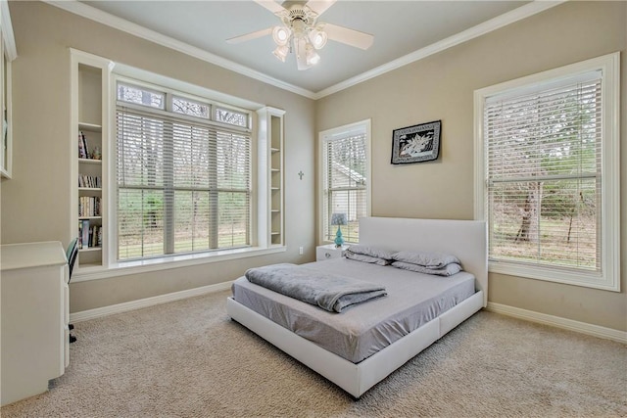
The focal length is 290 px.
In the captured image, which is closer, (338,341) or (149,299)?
(338,341)

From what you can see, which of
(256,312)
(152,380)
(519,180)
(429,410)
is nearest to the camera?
(429,410)

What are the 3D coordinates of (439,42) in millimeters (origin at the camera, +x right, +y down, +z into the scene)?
(1488, -1968, 3385)

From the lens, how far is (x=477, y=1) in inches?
107

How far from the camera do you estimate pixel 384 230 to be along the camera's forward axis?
12.4ft

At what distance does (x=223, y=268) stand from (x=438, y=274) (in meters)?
2.69

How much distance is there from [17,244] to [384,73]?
176 inches

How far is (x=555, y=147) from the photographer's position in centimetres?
273

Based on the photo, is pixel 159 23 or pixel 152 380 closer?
pixel 152 380

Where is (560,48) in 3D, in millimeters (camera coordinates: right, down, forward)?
(2289, -1487, 2650)

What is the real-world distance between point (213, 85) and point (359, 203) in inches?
105

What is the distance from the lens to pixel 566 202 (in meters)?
2.69

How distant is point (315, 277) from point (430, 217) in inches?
73.4

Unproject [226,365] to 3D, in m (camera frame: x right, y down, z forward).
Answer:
(-0.62, 1.13, 2.06)

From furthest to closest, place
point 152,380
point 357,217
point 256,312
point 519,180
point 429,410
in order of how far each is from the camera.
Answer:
point 357,217, point 519,180, point 256,312, point 152,380, point 429,410

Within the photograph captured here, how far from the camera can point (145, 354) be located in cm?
221

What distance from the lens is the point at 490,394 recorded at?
1734mm

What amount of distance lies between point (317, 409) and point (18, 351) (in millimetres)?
1781

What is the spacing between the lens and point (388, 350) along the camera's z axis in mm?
1786

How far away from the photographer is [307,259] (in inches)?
195

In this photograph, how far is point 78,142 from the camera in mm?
2887

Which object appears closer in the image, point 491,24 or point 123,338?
point 123,338

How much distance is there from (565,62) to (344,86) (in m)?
2.71
